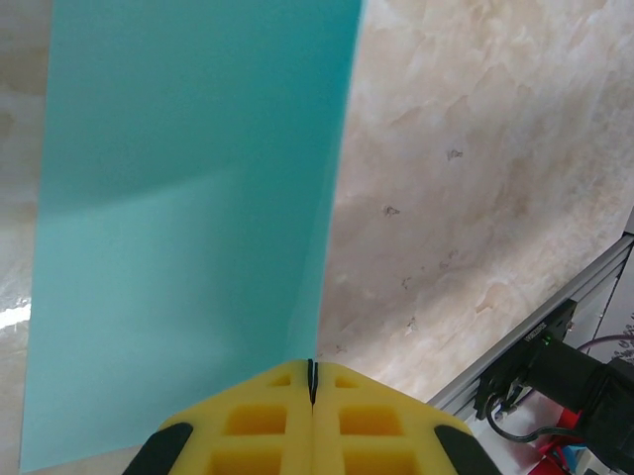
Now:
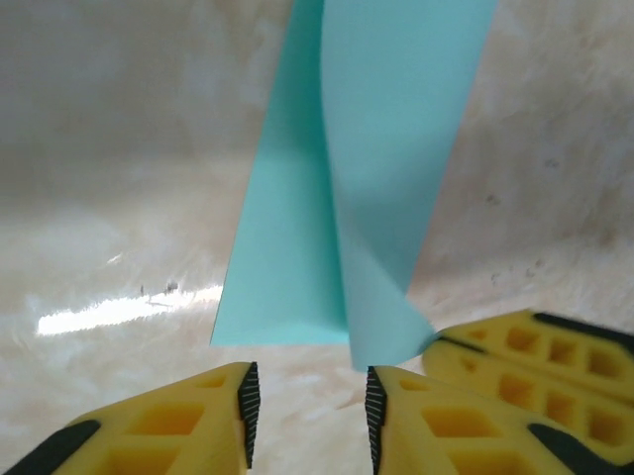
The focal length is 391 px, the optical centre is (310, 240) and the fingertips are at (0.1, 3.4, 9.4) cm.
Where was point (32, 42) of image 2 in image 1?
out of view
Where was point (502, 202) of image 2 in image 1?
[404, 209]
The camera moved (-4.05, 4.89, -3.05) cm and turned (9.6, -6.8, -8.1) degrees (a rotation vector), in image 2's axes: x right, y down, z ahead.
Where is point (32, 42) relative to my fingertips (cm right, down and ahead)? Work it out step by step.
Same point in image 1: out of view, so can't triangulate
Depth ≈ 10.9 cm
Right of the camera ≈ -7.9 cm
Down from the camera ≈ -5.6 cm
Offset = (right, down, depth) - fingertips = (-7.9, -5.6, 10.9) - (0.1, 3.4, 9.4) = (-8.0, -9.0, 1.5) cm
Is that point where the fingertips would close? no
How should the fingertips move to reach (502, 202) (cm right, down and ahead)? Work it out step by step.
Same point in image 1: (404, 209)
Lens distortion: small
Without the rotation = (404, 209) rotated by (-9.6, 6.8, 8.1) degrees = (454, 292)
Disparity in y = 292 - 202 = 90 px
Pixels from centre = 292 - 240 = 52 px
Depth = (focal length × move down - pixels from centre × move ahead) / disparity = (391 × 4.89 - 52 × (-3.05)) / 90 = (1911.99 - (-158.6)) / 90 = 2070.59 / 90 = 23.0 cm
Right of the camera = (x - centre x) × depth / focal length = (502 - 310) × 23.0 / 391 = 11.3 cm
Down from the camera = (y - centre y) × depth / focal length = (202 - 240) × 23.0 / 391 = -2.2 cm
Offset = (right, down, depth) - fingertips = (11.3, -2.2, 23.0) - (0.1, 3.4, 9.4) = (11.2, -5.6, 13.6) cm
Is that point where the fingertips would close? no
